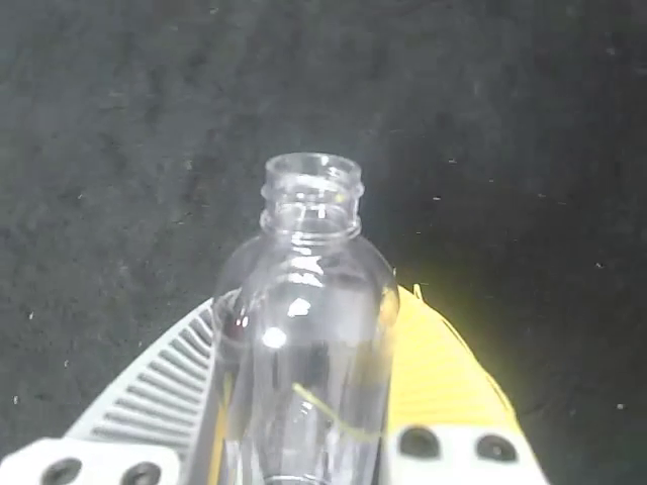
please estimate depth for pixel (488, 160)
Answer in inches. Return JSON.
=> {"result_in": 5.9}
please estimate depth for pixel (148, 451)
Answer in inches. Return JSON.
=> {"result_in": 2.9}
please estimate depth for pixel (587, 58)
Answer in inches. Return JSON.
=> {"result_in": 5.5}
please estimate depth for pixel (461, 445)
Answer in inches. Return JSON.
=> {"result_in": 3.0}
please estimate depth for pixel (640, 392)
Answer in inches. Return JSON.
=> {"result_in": 6.5}
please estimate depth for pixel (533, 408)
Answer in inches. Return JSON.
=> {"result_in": 6.7}
